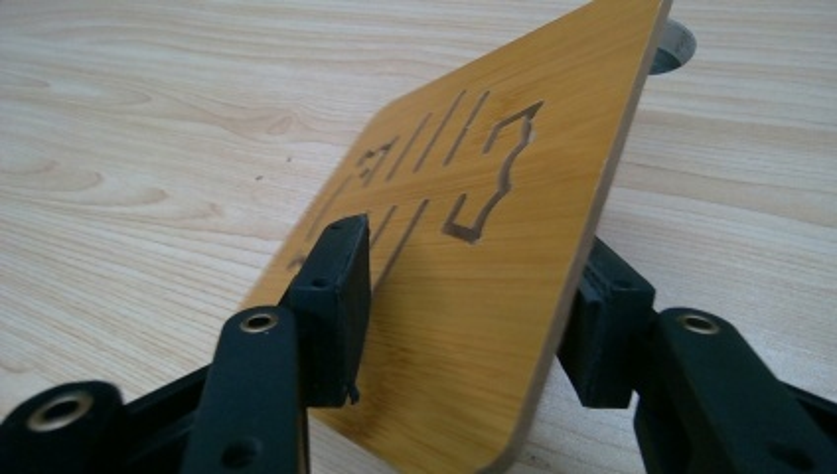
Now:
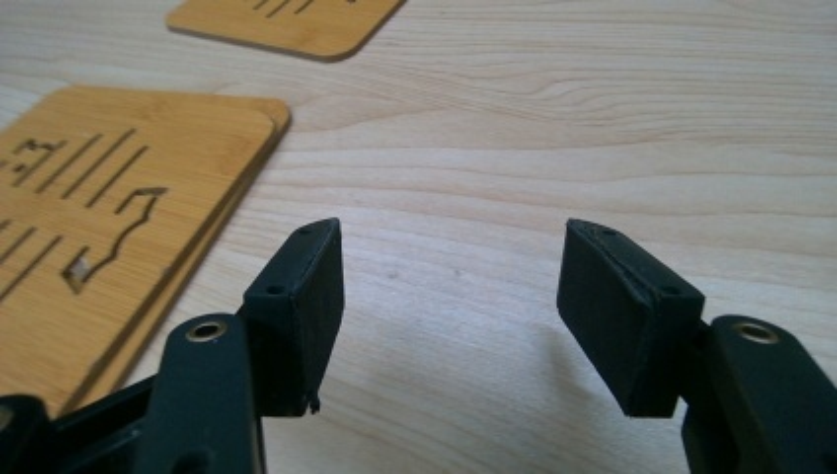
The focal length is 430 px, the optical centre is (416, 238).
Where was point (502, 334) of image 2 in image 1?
out of view
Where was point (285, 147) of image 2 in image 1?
out of view
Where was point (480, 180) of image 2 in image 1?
out of view
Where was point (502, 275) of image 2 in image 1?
out of view
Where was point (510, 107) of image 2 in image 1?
out of view
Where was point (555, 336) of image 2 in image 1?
out of view
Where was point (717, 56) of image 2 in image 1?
out of view
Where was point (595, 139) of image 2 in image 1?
out of view
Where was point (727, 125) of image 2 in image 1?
out of view
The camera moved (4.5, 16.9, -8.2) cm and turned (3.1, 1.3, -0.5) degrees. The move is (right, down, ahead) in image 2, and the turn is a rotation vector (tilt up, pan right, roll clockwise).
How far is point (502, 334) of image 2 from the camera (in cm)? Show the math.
Match in image 1: out of view, so can't triangulate
Depth ≈ 12.0 cm
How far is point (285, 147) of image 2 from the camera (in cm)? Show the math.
Match in image 1: out of view, so can't triangulate
Depth ≈ 17.7 cm
